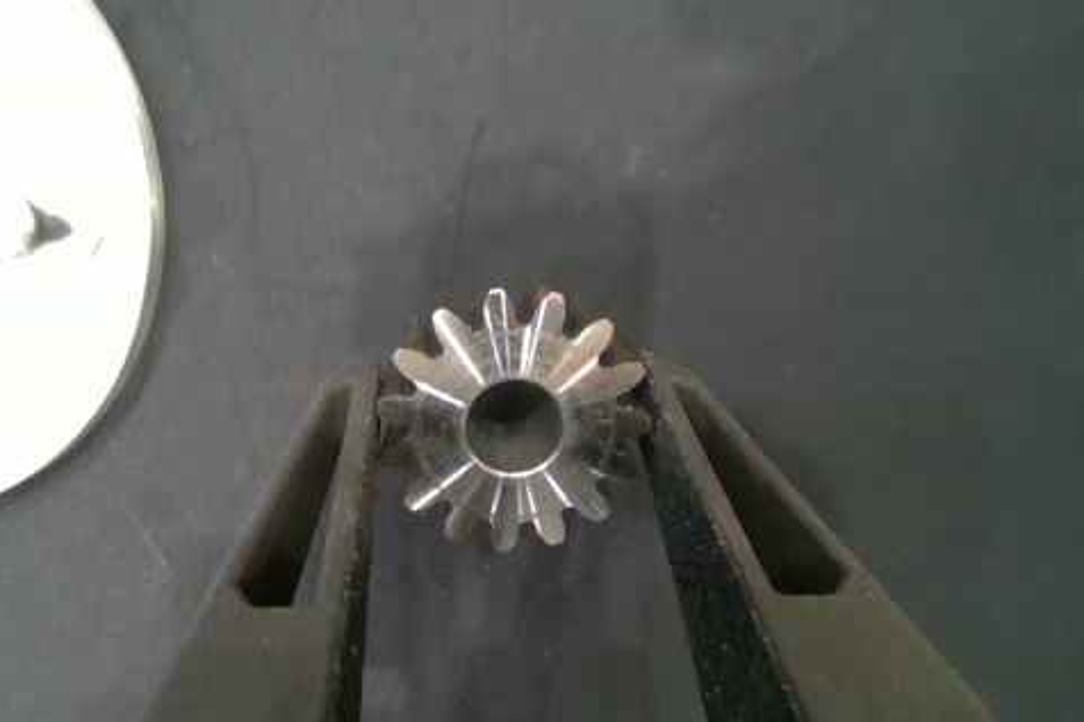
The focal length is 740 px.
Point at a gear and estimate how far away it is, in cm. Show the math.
Pixel: (513, 417)
Edges: (498, 289), (528, 520)
Apparent size = √((528 − 498)² + (520 − 289)²) = 233 px
True size ≈ 3.7 cm
Distance from the camera = focal length × true size / apparent size = 740 × 3.7 / 233 = 11.8 cm
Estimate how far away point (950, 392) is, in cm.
14.6
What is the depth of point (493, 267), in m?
0.149
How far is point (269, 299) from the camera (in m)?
0.155
